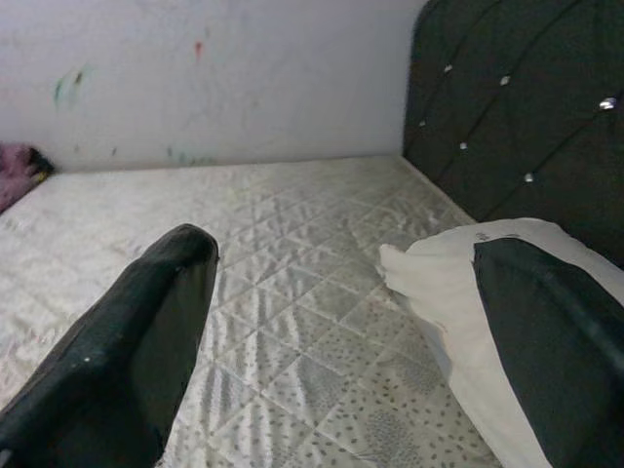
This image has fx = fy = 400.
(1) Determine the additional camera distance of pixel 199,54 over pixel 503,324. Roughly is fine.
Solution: 1203 millimetres.
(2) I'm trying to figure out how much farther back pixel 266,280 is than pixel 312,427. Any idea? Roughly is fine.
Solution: 293 millimetres.
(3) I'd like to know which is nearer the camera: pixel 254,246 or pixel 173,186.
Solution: Pixel 254,246.
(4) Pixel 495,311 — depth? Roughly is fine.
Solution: 95 millimetres.
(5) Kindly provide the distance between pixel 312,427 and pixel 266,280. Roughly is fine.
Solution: 349 millimetres.
